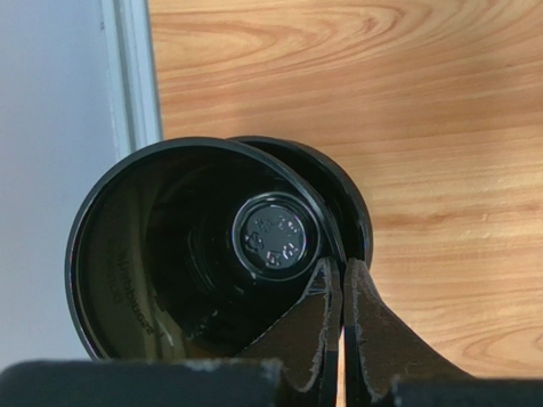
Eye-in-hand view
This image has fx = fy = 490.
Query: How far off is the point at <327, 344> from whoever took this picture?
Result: 0.084 m.
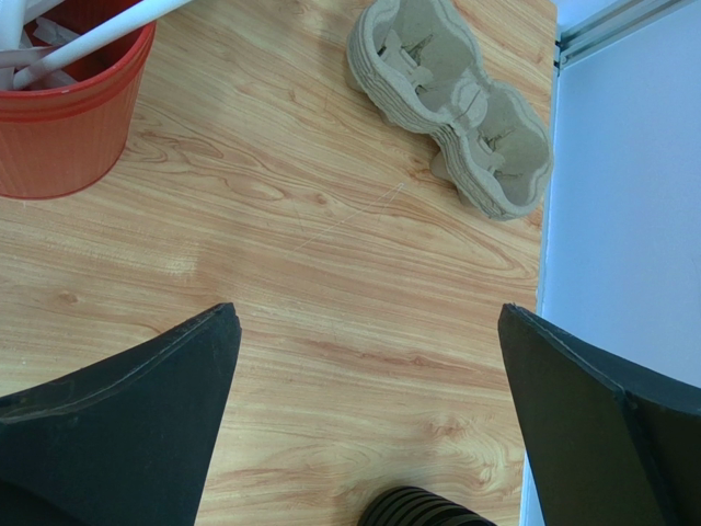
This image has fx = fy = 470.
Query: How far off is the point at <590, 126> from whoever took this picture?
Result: 0.554 m.
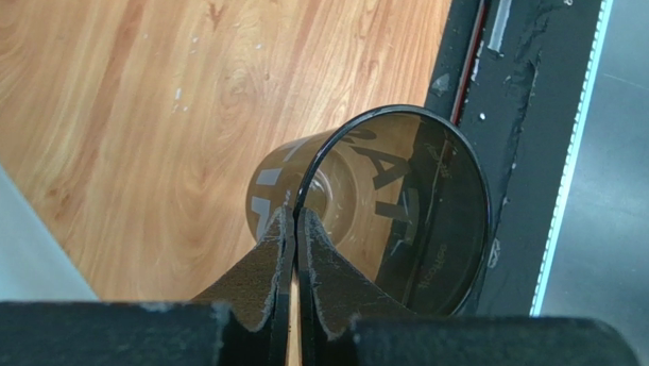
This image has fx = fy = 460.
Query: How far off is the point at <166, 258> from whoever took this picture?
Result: 0.371 m.
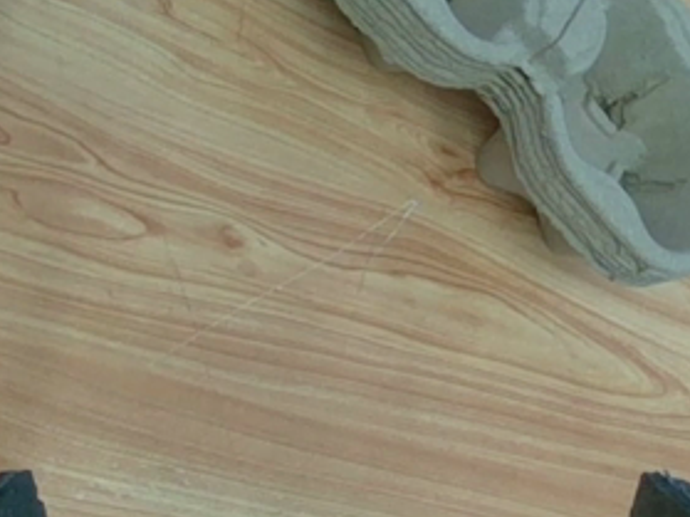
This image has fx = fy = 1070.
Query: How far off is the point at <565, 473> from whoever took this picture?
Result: 0.439 m.
